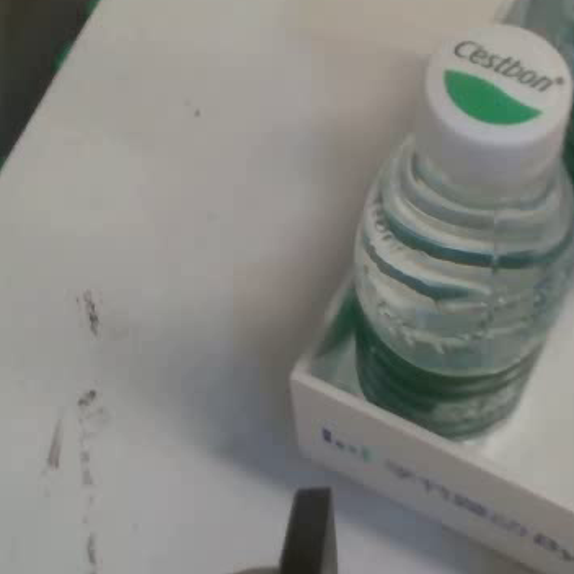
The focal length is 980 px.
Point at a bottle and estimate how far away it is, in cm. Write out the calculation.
Pixel: (467, 225)
Opposite edges: (367, 199), (570, 257)
Apparent span = √((570 − 367)² + (257 − 199)²) = 211 px
True span ≈ 5.4 cm
Depth = focal length × true span / apparent span = 980 × 5.4 / 211 = 25.1 cm
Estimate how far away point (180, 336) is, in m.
0.382
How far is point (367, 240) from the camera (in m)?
0.257
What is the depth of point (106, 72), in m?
0.433
